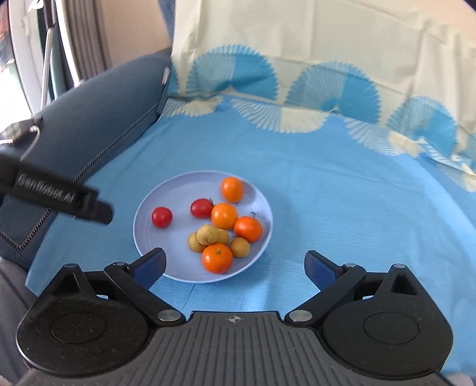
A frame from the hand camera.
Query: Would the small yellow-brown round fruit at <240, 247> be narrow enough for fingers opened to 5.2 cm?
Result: Yes
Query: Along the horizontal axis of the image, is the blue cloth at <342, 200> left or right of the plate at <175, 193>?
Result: Right
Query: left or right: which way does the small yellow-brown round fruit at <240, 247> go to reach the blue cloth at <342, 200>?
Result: Right
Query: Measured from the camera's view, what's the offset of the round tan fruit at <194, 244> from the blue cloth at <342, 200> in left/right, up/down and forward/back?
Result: 23.7 cm left; 5.6 cm down; 7.6 cm back
